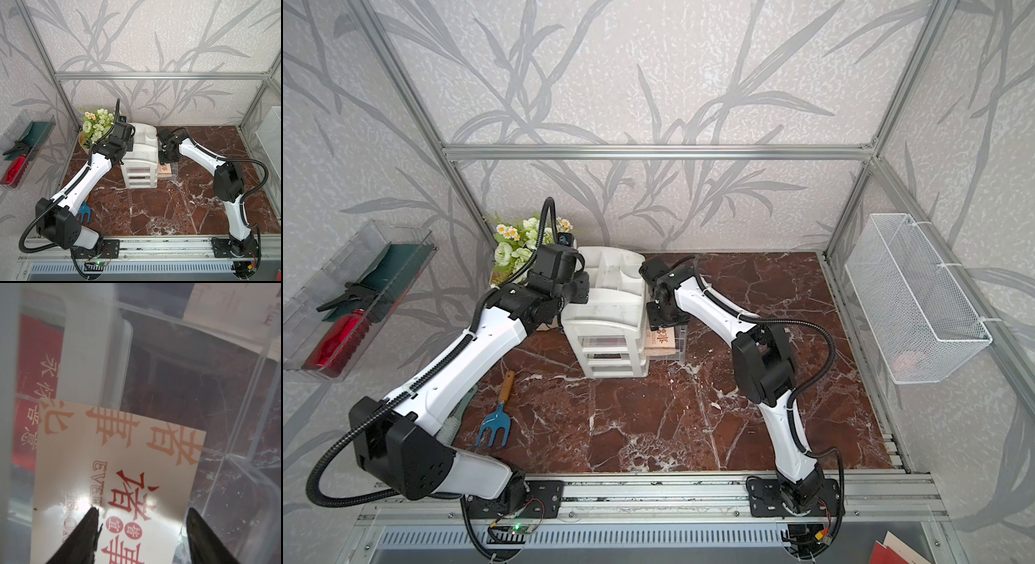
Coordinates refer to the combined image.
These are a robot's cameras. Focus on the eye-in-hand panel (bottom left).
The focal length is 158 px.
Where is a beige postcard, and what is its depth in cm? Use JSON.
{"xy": [115, 453], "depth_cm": 9.6}
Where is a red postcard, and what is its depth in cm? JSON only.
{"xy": [37, 385], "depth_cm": 17.1}
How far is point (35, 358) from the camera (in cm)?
16.6
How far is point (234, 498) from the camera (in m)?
0.18
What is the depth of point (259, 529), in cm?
18.0
